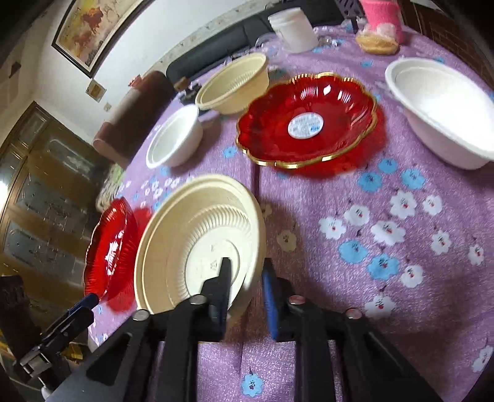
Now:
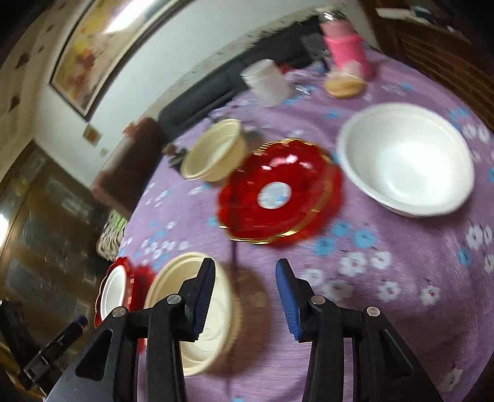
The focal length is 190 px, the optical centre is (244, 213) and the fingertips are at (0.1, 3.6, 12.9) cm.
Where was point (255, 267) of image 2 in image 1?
[281, 200]
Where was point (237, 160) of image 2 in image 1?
[261, 92]
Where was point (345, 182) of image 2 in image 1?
[388, 121]
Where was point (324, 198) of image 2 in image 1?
[369, 130]
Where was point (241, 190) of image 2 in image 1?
[266, 117]
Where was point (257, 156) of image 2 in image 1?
[286, 85]
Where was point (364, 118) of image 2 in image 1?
[408, 63]
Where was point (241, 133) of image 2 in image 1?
[266, 67]
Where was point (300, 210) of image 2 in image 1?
[338, 141]
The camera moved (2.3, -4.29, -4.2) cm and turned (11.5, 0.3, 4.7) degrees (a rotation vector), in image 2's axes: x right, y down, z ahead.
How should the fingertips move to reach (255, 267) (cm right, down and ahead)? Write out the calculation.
In image 1: (281, 200)
Lens distortion: small
With the camera's turn undone = (281, 200) rotated by (-11.5, -0.3, -4.7) degrees = (281, 235)
Shift in y = 235 - 267 = -32 px
Pixels from centre = 235 - 213 = 22 px
Depth = (focal length * move down - pixels from centre * move ahead) / shift = (190 * (-4.29) - 22 * (-4.2)) / (-32) = (-815.1 - (-92.4)) / (-32) = -722.7 / (-32) = 22.6 cm
Right of the camera = (x - centre x) * depth / focal length = (255 - 244) * 22.6 / 190 = 1.3 cm
Down from the camera = (y - centre y) * depth / focal length = (267 - 213) * 22.6 / 190 = 6.4 cm
Offset = (right, down, depth) - fingertips = (1.3, 6.4, 22.6) - (0.1, 3.6, 12.9) = (1.2, 2.8, 9.7) cm
Between the fingers? no
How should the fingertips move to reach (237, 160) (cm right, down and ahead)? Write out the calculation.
In image 1: (261, 92)
Lens distortion: too large to triangulate
Depth ~ 32.7 cm
Right of the camera ~ -1.1 cm
Down from the camera ~ -9.5 cm
Offset = (right, down, depth) - fingertips = (-1.1, -9.5, 32.7) - (0.1, 3.6, 12.9) = (-1.2, -13.1, 19.8) cm
Between the fingers? no
